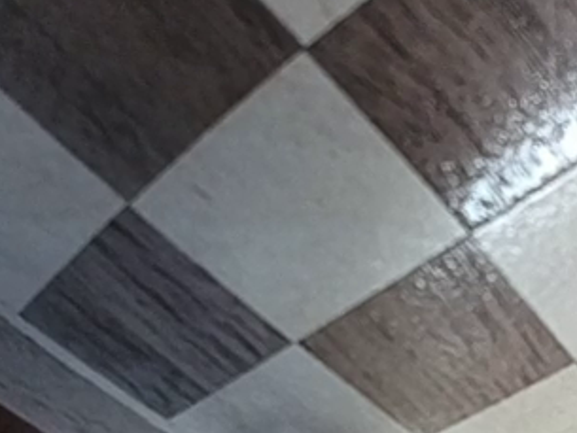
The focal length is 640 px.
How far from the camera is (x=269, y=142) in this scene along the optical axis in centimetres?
7.2

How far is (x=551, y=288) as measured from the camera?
8.0 centimetres

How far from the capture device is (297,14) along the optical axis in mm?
64

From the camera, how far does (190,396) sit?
0.323ft

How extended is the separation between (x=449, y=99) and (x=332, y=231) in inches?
0.86

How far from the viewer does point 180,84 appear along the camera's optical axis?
69mm

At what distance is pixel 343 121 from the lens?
70 millimetres

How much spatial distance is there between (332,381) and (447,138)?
0.04m

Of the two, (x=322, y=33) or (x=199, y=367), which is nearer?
(x=322, y=33)

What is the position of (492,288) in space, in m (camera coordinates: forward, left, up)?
(0.081, -0.027, -0.009)

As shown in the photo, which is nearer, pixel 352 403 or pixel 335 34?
pixel 335 34

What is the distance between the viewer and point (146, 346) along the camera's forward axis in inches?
3.65

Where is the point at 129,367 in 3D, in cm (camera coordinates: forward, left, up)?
(9.6, 2.5, -2.3)

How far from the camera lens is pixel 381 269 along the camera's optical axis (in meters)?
0.08

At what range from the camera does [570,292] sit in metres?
0.08

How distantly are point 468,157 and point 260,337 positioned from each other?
0.128ft

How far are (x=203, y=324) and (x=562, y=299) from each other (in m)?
0.05

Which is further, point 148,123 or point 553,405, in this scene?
point 553,405

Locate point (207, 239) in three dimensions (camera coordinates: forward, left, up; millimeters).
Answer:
(81, 10, -3)

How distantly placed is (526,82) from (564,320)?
3.7cm
